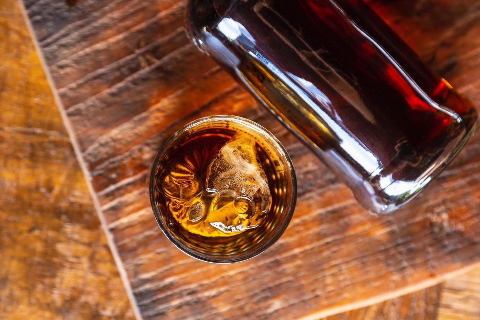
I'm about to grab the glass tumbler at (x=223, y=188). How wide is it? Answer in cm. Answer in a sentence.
I'd say 8.2 cm.

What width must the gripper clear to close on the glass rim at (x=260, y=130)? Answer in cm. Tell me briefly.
Close to 8.0 cm.

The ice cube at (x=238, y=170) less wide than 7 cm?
yep

